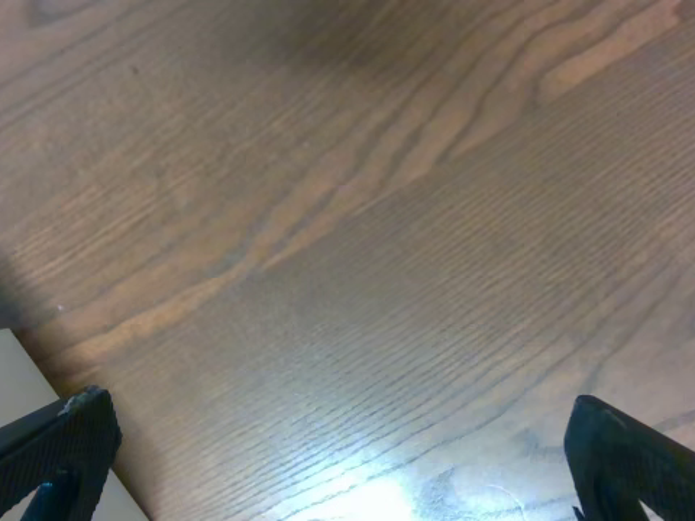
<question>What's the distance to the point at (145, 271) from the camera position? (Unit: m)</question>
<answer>~0.338 metres</answer>
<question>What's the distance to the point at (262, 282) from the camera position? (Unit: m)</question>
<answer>~0.331 metres</answer>
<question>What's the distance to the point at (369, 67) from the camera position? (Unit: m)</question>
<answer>~0.325 metres</answer>
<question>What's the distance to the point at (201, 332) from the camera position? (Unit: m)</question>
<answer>~0.335 metres</answer>
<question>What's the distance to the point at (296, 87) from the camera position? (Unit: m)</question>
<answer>~0.330 metres</answer>
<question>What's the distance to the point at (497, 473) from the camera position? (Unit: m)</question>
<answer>~0.318 metres</answer>
